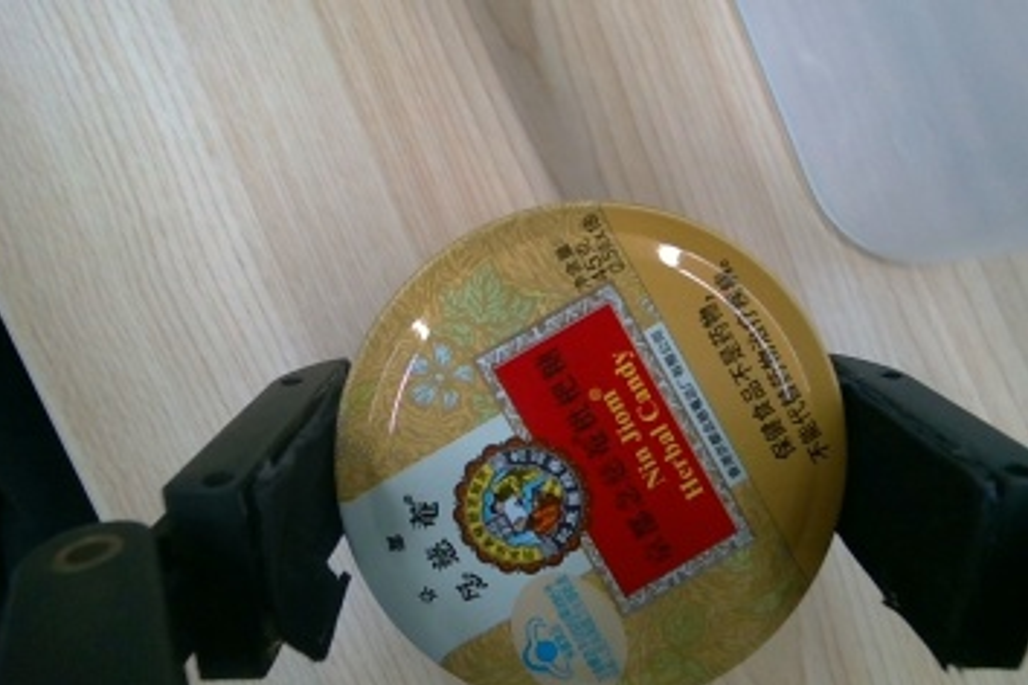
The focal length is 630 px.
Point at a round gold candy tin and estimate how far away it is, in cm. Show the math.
Pixel: (588, 465)
Edges: (338, 448), (843, 448)
Span in pixels = 843 - 338 = 505 px
Real span ≈ 6.6 cm
Distance from the camera = focal length * real span / span in pixels = 630 * 6.6 / 505 = 8.2 cm
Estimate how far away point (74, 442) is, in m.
0.13
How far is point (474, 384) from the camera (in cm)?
7.9
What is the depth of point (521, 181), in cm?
13.6
